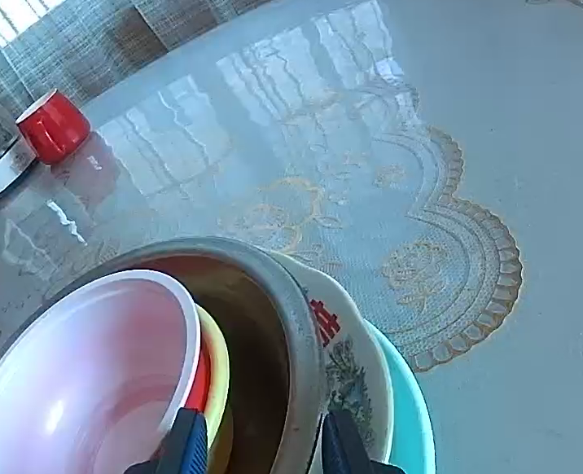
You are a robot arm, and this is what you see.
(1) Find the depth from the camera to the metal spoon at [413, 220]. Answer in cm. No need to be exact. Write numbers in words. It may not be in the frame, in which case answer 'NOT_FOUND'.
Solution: NOT_FOUND
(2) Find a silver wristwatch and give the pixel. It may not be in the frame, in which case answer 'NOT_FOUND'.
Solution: NOT_FOUND
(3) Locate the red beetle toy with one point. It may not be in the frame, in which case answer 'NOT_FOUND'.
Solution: NOT_FOUND
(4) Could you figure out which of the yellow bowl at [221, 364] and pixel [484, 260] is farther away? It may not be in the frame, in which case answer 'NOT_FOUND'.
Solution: pixel [484, 260]
